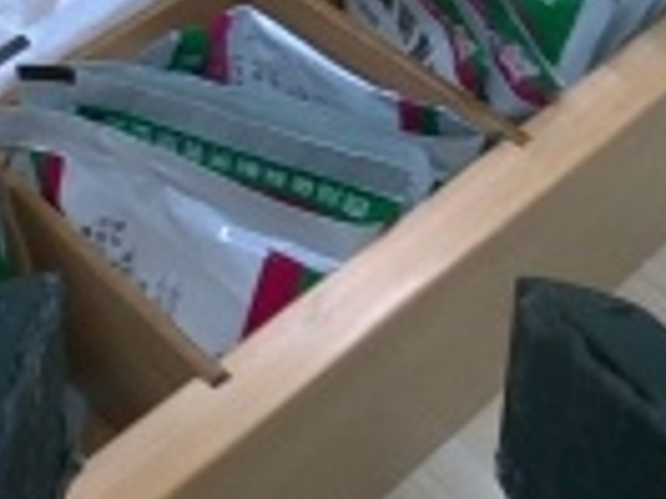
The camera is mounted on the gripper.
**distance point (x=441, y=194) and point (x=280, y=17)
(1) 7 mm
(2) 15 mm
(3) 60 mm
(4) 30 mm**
3

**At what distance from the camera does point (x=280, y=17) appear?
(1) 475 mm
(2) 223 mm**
2

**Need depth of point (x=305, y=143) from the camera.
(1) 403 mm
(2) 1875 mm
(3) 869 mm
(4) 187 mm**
4

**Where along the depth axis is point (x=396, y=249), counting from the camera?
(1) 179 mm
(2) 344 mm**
1

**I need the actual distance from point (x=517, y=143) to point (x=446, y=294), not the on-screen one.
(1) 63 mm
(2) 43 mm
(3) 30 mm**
3

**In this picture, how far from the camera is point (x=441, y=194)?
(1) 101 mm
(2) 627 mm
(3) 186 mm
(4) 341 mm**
3

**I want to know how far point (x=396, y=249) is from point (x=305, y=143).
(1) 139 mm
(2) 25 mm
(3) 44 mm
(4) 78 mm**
2

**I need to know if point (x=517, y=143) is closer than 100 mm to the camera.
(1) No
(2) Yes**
1

